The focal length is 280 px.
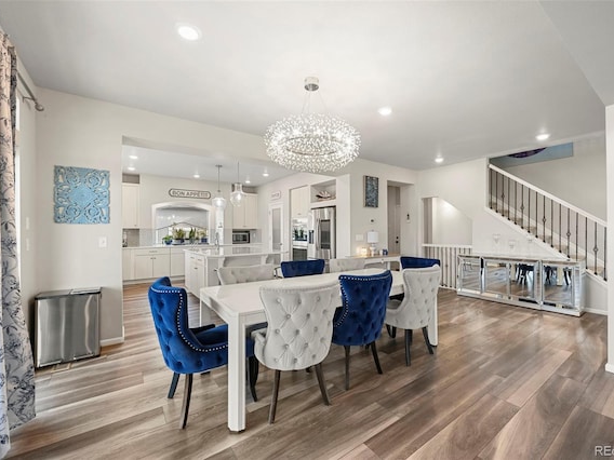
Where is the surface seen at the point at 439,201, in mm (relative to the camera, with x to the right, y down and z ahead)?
(3744, -804, 7806)

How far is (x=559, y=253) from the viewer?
4.65 m

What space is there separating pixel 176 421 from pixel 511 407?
2.38m

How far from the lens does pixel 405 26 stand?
1.97m

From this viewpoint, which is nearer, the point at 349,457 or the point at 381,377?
the point at 349,457

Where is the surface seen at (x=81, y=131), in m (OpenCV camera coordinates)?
(-2.47, -1.09, 3.23)

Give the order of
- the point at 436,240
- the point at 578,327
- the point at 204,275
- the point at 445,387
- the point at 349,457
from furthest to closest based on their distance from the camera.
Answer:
the point at 436,240, the point at 204,275, the point at 578,327, the point at 445,387, the point at 349,457

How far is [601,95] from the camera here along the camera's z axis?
2.33 metres

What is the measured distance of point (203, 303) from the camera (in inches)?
108

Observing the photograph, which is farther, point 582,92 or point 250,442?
point 582,92

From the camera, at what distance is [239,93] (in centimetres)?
303

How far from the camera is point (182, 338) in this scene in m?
1.86

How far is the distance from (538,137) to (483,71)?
2.73 metres

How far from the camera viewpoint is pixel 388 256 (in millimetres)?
5615

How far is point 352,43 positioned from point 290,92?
97 cm

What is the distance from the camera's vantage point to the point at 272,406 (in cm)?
195

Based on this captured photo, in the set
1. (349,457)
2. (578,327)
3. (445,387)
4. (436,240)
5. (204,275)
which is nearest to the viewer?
(349,457)

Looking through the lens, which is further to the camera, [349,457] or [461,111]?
[461,111]

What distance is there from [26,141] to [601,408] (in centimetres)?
525

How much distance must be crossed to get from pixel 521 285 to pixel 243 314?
5.62 metres

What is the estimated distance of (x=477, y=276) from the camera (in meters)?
5.40

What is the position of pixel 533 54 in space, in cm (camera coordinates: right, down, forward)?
(188, -145, 226)

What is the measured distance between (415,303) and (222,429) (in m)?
1.90
